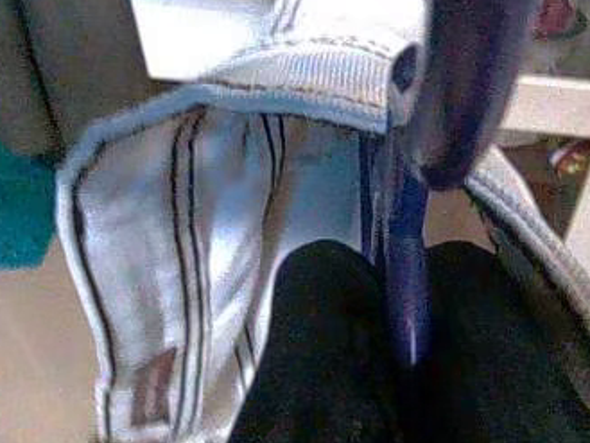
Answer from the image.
**Range to the point at (476, 422)? A rough figure will do.**
60 mm

**Find the depth of the point at (101, 36). A rough figure will do.**
1022 mm

**does the camera sit more than 100 mm from the point at (485, 33)**
No

**How long would a straight line from the point at (485, 33) to the point at (26, 17) be? A rough figure will do.**
1055 mm

**What depth would a depth sensor at the camera report for the point at (86, 49)? A rough figure will do.**
1035 mm

**Give the depth of the point at (26, 17) relative to the camera. A rough figure will do.**
1012 mm

**Work out how far the point at (178, 232) is from the camera's viewpoint. A rough figure will do.**
118 mm

**What is the Euclidean distance between the point at (178, 232) and the point at (476, 422)? A rough figure will do.**
68 mm

